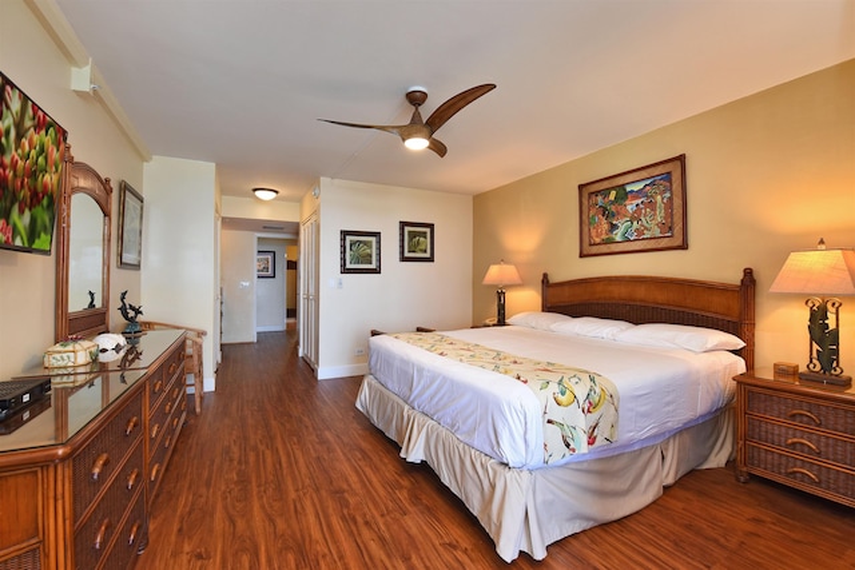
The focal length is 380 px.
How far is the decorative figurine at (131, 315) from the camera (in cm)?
284.0
